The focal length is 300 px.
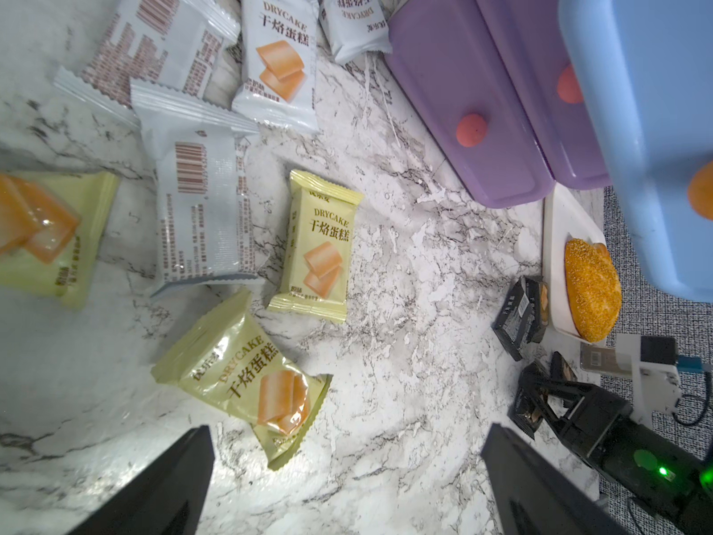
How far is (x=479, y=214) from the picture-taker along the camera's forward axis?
0.339 meters

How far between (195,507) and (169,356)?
71mm

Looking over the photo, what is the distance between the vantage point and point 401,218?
25.5 cm

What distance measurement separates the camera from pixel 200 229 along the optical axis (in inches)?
5.33

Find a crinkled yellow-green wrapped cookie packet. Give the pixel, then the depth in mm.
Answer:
(244, 384), 142 mm

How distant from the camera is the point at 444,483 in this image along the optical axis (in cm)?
27.1

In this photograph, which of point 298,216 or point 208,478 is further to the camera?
point 298,216

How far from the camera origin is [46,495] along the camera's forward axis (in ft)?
0.359

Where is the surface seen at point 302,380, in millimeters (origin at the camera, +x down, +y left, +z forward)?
(56, 28, 154)

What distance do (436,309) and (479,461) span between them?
0.162 meters

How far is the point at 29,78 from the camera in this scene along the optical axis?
11.5 cm

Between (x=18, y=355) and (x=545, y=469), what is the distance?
0.584 ft

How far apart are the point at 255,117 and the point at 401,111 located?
14.4 centimetres

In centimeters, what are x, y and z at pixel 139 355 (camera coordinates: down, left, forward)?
(3.8, 9.9, 13.1)

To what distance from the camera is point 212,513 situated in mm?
147

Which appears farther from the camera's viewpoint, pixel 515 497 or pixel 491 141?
pixel 491 141

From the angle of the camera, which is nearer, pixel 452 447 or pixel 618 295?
pixel 452 447

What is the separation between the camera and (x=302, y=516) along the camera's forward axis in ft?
0.589

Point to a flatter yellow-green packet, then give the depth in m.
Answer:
[317,246], 0.181 m
